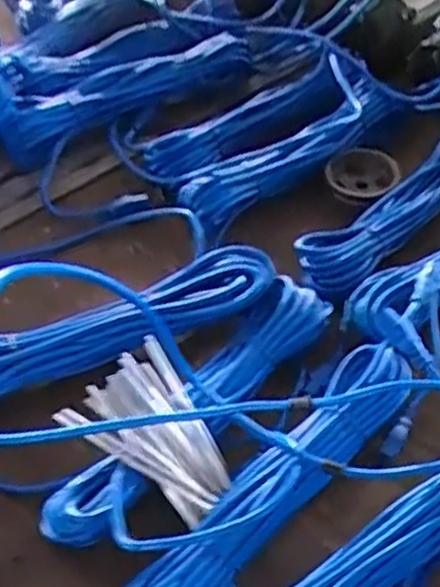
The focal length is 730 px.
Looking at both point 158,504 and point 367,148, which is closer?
point 158,504

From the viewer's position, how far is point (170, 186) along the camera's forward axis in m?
0.934

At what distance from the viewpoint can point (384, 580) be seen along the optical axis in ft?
1.748

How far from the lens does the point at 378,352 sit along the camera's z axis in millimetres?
677

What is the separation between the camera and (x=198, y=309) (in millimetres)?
742

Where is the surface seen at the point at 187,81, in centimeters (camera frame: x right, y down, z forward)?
(-3.9, -28.6, 109.4)

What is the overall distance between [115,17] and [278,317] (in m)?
0.676

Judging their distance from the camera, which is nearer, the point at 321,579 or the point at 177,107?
the point at 321,579

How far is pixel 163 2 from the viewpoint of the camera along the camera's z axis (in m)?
1.253

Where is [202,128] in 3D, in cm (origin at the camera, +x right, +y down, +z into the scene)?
(-1.7, -19.9, 96.7)

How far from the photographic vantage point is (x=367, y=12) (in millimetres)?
1098

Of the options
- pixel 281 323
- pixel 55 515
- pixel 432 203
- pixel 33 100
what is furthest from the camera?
pixel 33 100

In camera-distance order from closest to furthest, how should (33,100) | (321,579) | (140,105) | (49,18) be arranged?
(321,579) → (33,100) → (140,105) → (49,18)

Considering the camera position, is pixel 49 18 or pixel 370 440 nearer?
pixel 370 440

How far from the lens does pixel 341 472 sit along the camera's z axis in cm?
59.5

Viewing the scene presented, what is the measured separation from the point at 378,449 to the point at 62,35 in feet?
2.607

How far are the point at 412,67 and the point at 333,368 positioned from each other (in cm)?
56.8

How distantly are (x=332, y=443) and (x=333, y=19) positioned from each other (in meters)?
0.665

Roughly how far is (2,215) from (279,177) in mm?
329

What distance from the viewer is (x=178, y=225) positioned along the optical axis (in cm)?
87.5

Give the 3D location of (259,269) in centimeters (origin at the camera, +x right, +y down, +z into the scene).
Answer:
(4.2, -2.2, 75.7)

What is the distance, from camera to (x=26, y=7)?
3.898 ft

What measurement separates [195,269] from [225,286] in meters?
0.037
